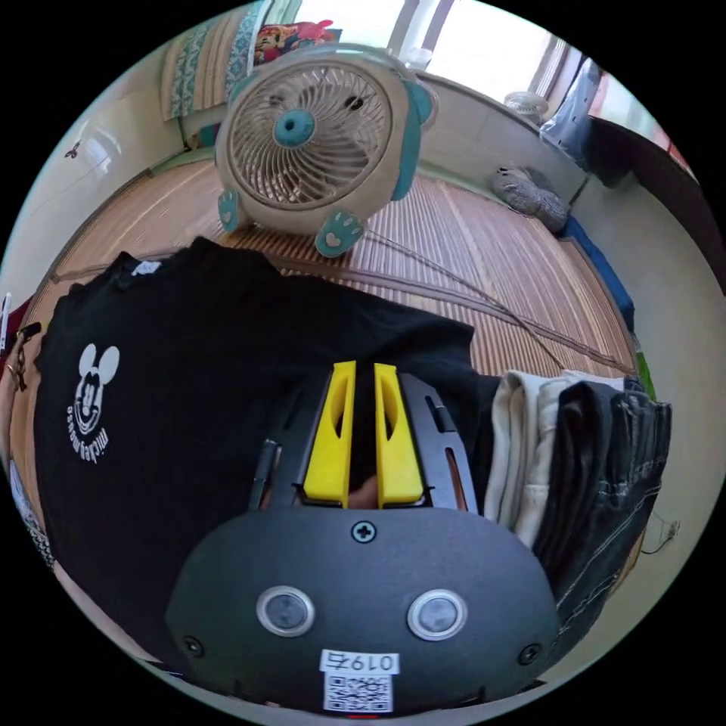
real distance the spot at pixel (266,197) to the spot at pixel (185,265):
15.6 cm
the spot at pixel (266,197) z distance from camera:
23.0 cm
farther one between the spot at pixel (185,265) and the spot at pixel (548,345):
the spot at pixel (548,345)
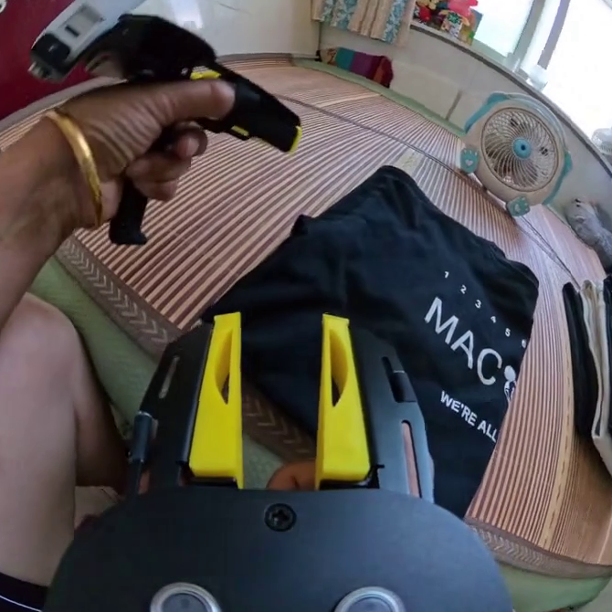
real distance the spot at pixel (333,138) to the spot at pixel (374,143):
11.3 cm
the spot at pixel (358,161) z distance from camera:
44.5 cm
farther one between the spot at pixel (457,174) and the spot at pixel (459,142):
the spot at pixel (459,142)
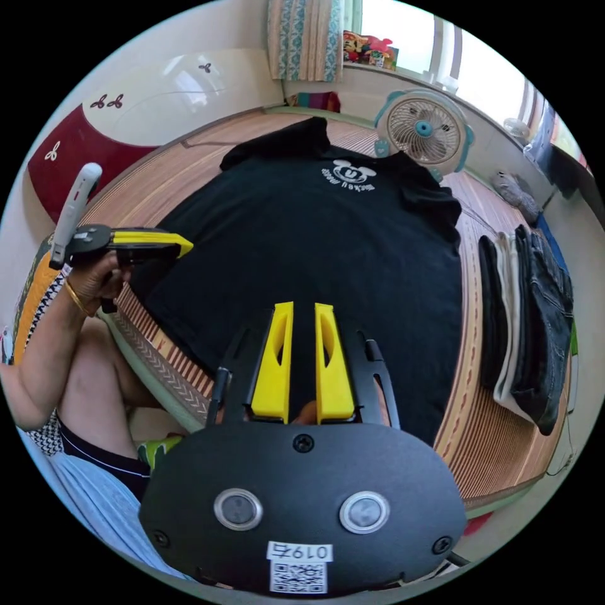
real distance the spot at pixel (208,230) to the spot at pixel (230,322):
19.6 cm
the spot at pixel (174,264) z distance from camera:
26.0 cm
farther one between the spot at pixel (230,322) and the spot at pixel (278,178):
the spot at pixel (278,178)
